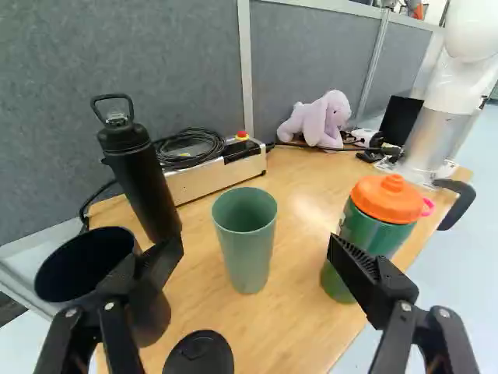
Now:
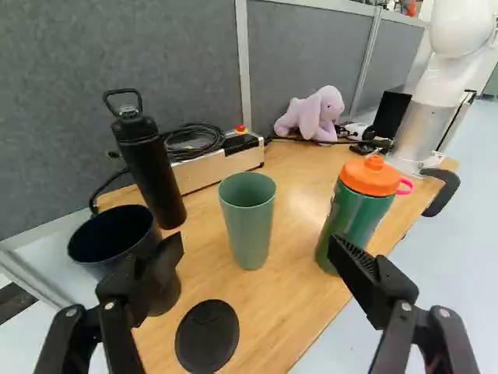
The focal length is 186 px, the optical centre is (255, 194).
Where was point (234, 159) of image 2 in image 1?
[234, 167]
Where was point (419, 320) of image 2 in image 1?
on the gripper
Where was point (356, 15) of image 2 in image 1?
[364, 17]
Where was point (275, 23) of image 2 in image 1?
[280, 25]
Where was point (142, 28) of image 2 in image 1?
[139, 29]
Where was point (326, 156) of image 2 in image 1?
[331, 163]
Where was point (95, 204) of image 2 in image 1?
[86, 214]
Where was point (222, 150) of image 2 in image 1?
[222, 158]
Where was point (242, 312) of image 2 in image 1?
[237, 344]
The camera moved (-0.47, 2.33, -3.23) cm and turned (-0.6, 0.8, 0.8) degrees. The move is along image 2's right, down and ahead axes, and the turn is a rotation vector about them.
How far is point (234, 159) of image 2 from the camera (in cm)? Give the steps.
In image 1: (234, 167)
Lens distortion: small
Corrected for the turn = (234, 167) rotated by (0.6, -0.8, -0.8) degrees = (231, 165)
Parallax in y = 165 - 159 = 6 px, too small to triangulate
Depth ~ 55.4 cm
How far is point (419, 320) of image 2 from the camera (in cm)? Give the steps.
In image 1: it moves with the camera, so can't triangulate
Depth ~ 9.8 cm
